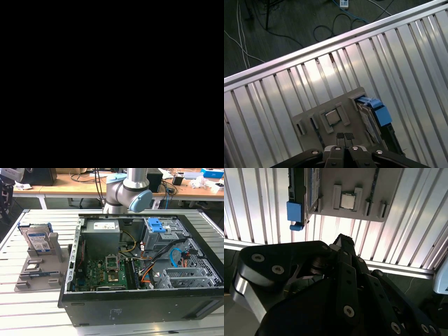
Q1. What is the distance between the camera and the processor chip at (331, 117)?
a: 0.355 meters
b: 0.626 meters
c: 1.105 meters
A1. a

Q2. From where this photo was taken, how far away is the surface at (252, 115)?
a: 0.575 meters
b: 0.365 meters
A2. b

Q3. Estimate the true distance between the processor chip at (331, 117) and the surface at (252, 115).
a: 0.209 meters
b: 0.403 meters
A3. a

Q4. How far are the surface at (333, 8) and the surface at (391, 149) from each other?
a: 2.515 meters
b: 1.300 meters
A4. b

